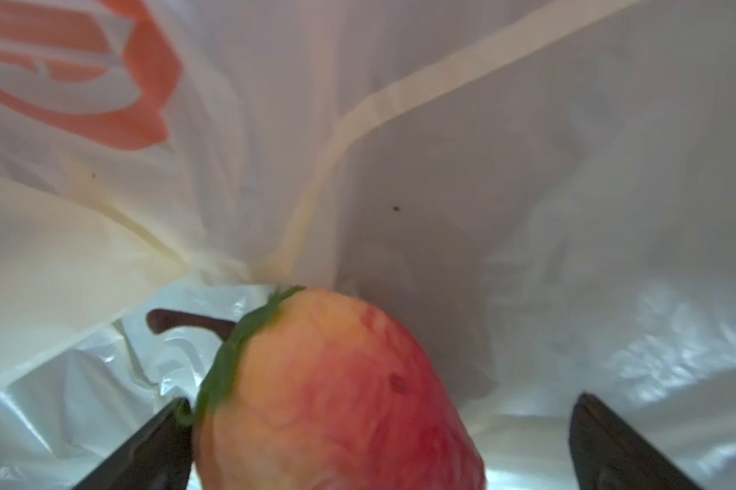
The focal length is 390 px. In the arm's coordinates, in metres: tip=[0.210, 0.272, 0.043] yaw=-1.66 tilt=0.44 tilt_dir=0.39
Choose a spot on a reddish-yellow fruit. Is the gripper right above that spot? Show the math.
Reddish-yellow fruit: at (341, 430)
Going straight down, the gripper lands at: (374, 417)
Gap right in the image ≈ -0.004 m
Gap up in the image ≈ 0.005 m, ignoring height (the point only appears below the landing spot because of the viewpoint)
Image right, in the arm's axes = (cos(yaw), sin(yaw)) = (cos(-1.66), sin(-1.66)) = (-0.089, -0.996)
Image up, in the arm's axes = (-sin(yaw), cos(yaw)) = (0.996, -0.089)
Move = gap right × image right + gap up × image up = -0.004 × (-0.089, -0.996) + 0.005 × (0.996, -0.089) = (0.005, 0.004) m
Goal = tip + move = (0.210, 0.272) + (0.005, 0.004) = (0.215, 0.276) m
Distance to move = √(0.005² + 0.004²) = 0.006 m
Lined up (within 0.02 m)? 0.006 < 0.02, so yes
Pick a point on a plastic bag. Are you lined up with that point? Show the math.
Plastic bag: at (611, 129)
Going straight down, the gripper lands at: (374, 417)
Gap right in the image ≈ 0.062 m
Gap up in the image ≈ 0.066 m
Image right, in the arm's axes = (cos(yaw), sin(yaw)) = (cos(-1.66), sin(-1.66)) = (-0.089, -0.996)
Image up, in the arm's axes = (-sin(yaw), cos(yaw)) = (0.996, -0.089)
Move = gap right × image right + gap up × image up = 0.062 × (-0.089, -0.996) + 0.066 × (0.996, -0.089) = (0.060, -0.068) m
Goal = tip + move = (0.210, 0.272) + (0.060, -0.068) = (0.270, 0.204) m
Distance to move = √(0.060² + (-0.068)²) = 0.091 m
Lined up (within 0.02 m)? 0.091 ≥ 0.02, so no
